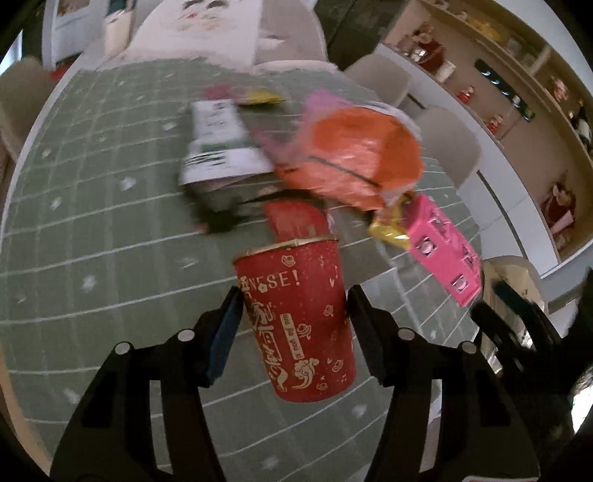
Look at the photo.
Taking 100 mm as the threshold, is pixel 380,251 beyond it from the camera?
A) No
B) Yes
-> B
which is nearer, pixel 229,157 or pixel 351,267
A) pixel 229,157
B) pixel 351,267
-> A
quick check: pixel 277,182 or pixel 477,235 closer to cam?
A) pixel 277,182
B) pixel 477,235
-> A
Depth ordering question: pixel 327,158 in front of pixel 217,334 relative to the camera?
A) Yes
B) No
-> B
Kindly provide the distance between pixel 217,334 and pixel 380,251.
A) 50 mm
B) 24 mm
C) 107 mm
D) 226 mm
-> D
